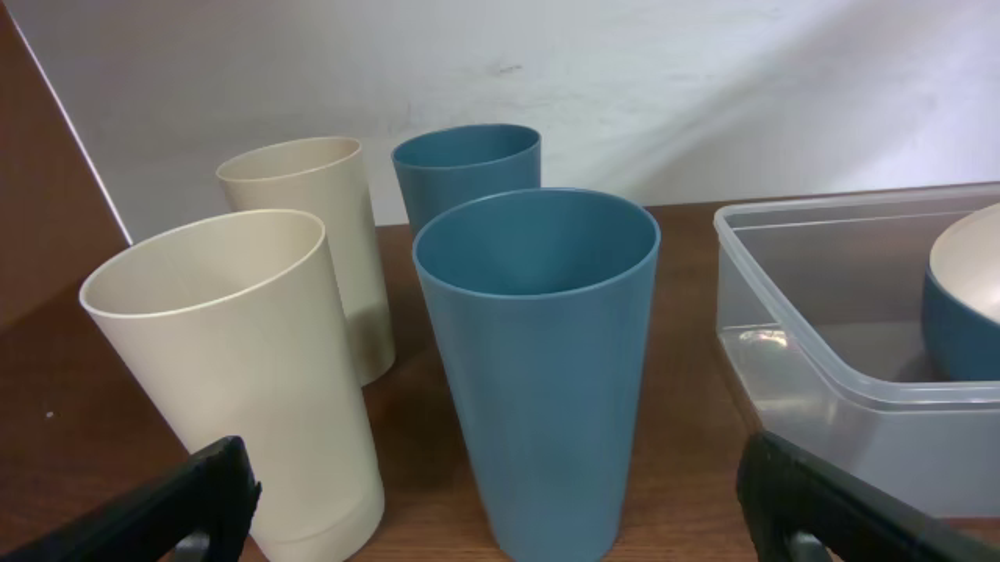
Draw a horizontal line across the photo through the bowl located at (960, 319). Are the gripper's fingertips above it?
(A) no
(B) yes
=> A
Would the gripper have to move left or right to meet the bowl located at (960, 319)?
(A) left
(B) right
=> B
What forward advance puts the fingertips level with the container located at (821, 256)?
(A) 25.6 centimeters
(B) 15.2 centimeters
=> A
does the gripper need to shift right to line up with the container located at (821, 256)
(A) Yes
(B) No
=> A
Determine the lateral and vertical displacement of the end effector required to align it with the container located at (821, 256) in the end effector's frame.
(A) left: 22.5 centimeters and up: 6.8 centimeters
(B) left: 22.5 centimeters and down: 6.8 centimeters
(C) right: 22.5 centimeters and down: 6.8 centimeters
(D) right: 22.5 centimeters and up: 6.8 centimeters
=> C
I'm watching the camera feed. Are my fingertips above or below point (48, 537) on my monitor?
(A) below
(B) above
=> B
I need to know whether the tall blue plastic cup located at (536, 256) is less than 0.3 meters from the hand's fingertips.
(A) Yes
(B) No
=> A
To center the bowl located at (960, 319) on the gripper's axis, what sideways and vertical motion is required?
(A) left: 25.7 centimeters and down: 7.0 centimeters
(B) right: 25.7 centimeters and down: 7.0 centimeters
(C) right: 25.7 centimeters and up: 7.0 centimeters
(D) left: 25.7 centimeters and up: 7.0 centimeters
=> B
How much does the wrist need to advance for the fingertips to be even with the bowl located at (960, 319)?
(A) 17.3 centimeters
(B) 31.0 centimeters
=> A
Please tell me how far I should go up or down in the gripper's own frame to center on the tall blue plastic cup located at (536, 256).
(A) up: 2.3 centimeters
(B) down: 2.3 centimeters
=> B
